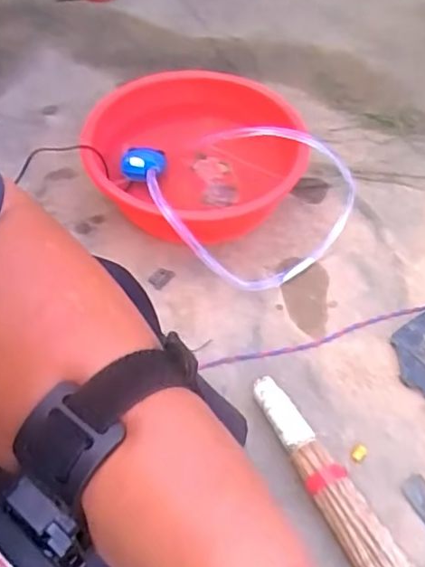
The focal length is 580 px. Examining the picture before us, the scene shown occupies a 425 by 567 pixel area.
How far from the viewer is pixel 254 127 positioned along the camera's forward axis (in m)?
0.99

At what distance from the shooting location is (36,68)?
125.3 cm

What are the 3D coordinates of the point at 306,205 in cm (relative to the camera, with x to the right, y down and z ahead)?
(17.4, -14.3, 105.8)

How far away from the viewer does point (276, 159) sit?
1.04 metres

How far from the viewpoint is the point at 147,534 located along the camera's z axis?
0.21 metres

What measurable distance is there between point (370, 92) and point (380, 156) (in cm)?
18.9

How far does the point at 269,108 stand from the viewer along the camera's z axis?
1.09m

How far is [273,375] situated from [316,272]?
0.21 meters

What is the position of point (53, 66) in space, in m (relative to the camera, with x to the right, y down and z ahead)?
(-0.343, -0.472, 1.278)

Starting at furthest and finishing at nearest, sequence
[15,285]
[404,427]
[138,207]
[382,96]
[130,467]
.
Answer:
[382,96], [138,207], [404,427], [15,285], [130,467]

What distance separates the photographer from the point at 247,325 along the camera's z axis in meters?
0.91

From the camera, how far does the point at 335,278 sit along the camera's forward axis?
95.6cm

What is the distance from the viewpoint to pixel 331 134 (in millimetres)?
1163

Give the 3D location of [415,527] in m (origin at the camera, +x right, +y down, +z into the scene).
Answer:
(0.250, 0.299, 0.715)

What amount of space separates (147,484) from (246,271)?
0.77m

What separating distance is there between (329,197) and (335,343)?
0.977 ft

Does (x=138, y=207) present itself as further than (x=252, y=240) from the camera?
No

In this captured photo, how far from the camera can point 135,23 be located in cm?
143.1

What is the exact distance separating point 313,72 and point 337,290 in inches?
23.22

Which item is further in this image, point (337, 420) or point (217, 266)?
point (217, 266)

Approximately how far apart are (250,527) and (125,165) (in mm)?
889

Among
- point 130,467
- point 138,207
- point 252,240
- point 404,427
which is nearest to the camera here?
point 130,467

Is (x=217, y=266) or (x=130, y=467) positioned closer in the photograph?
(x=130, y=467)
